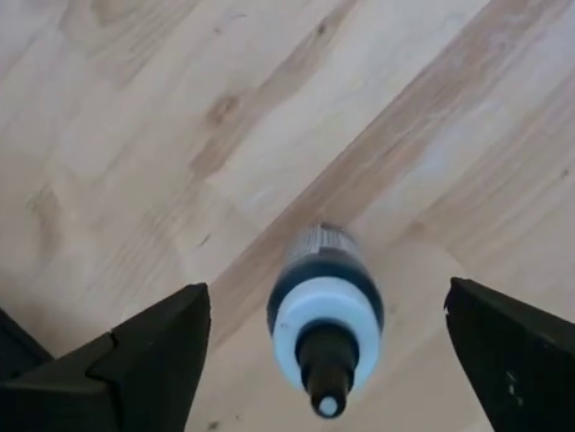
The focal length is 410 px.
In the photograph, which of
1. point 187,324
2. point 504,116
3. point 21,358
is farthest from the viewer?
point 21,358

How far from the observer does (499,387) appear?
83 millimetres

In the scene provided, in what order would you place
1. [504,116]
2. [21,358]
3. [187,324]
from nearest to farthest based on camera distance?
[187,324] → [504,116] → [21,358]

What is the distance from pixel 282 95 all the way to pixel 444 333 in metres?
0.150

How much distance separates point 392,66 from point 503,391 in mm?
158

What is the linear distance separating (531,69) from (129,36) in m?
0.198

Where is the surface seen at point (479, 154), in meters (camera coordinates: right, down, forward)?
(0.095, -0.030, 0.199)

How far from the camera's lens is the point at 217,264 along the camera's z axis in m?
0.219

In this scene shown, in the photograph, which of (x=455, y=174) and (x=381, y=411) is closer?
(x=455, y=174)

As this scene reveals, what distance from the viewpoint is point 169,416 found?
79 mm

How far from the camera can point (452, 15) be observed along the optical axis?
7.50 inches

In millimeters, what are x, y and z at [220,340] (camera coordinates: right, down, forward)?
(-38, 70, 225)

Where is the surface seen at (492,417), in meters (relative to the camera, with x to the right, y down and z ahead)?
(0.044, 0.044, 0.086)

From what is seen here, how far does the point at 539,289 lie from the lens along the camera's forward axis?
0.672ft

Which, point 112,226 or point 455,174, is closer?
point 455,174

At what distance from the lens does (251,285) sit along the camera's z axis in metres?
0.219

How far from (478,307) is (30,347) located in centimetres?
23.8

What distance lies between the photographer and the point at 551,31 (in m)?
0.185

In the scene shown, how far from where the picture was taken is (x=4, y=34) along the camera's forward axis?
210mm

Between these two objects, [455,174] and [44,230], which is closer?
[455,174]

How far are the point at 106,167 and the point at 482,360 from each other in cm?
19.9

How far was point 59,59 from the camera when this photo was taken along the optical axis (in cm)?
21.0

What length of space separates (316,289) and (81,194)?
168 mm
